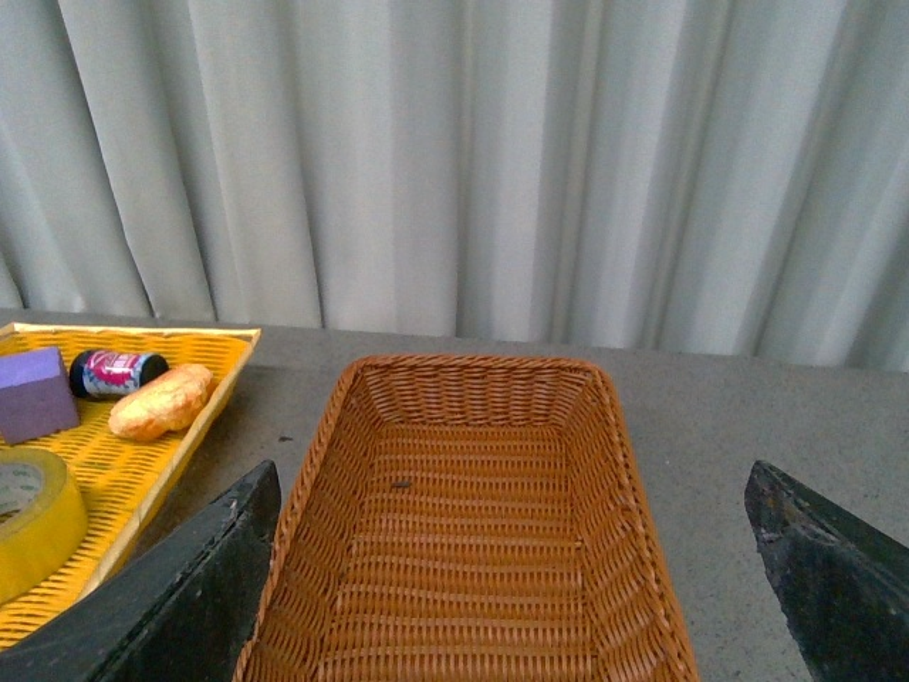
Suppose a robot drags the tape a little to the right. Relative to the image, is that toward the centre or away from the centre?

toward the centre

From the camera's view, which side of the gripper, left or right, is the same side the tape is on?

left

